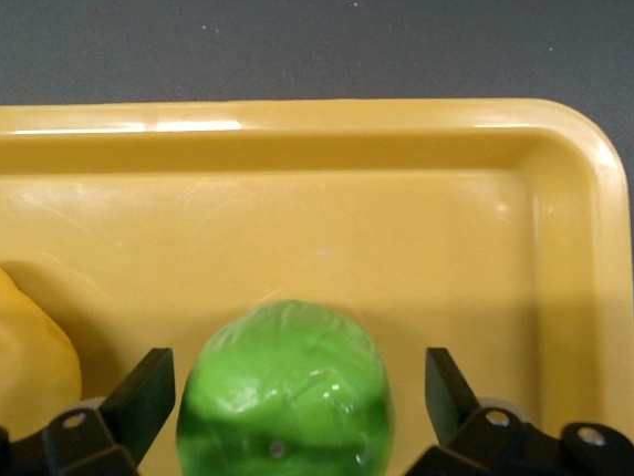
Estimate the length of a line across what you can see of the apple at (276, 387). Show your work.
Real size ≈ 6.6 cm
Edges: (185, 387), (388, 387)
Size in pixels = 388 - 185 = 203 px
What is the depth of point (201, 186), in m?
0.190
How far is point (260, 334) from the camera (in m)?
0.138
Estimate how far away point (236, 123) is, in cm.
16.4
